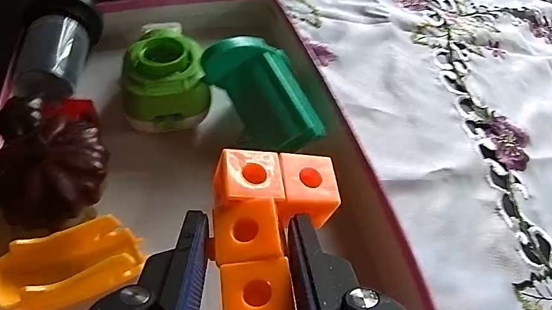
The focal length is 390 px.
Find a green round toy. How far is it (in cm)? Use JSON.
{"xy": [167, 94], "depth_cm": 19.5}
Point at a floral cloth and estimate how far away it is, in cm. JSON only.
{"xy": [491, 105], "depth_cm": 28.8}
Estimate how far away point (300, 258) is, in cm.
9.7
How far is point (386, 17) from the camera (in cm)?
34.5
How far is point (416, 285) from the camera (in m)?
0.14
